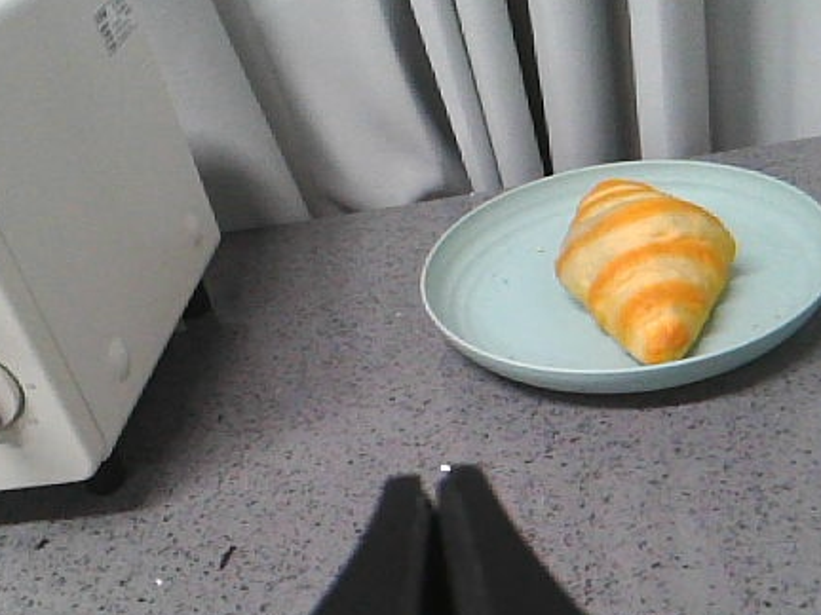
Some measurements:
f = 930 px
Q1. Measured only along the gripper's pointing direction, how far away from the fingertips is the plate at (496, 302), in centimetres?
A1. About 34.8 centimetres.

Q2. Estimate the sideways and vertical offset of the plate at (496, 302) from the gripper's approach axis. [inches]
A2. Shift 1.4 inches to the right and 4.1 inches down.

